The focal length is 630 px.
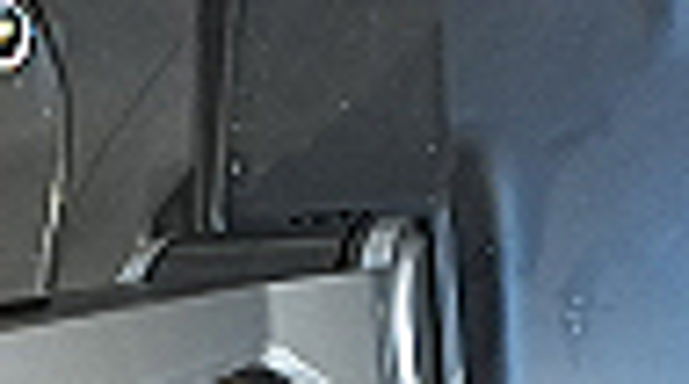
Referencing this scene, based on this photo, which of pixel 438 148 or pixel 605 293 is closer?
pixel 605 293

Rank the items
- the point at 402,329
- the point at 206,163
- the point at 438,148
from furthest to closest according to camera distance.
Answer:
the point at 206,163
the point at 438,148
the point at 402,329

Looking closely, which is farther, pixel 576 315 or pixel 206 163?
pixel 206 163

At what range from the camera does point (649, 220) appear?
0.349 m

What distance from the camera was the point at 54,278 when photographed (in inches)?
20.43

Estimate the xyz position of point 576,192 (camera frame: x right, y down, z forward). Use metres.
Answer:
(0.139, 0.000, 0.368)

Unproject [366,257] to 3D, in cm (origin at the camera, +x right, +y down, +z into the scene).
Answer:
(1.2, 3.5, 33.5)

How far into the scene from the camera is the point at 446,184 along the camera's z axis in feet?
1.323

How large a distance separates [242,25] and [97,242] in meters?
0.203

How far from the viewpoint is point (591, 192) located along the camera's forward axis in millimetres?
365

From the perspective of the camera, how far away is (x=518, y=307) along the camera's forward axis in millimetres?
370

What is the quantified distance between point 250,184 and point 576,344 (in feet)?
0.873

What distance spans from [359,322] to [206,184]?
225 mm

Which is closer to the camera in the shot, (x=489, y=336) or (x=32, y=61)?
(x=489, y=336)

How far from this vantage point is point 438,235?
1.192ft

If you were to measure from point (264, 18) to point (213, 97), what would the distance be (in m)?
0.075

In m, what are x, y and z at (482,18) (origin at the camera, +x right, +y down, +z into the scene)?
(0.090, -0.112, 0.413)

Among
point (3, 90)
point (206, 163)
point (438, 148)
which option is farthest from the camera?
point (3, 90)

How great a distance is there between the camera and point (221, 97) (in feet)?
1.677

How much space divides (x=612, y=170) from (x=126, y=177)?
355 millimetres

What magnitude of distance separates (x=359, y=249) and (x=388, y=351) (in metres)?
0.056

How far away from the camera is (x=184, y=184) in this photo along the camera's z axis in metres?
0.488

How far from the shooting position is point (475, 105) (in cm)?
40.5
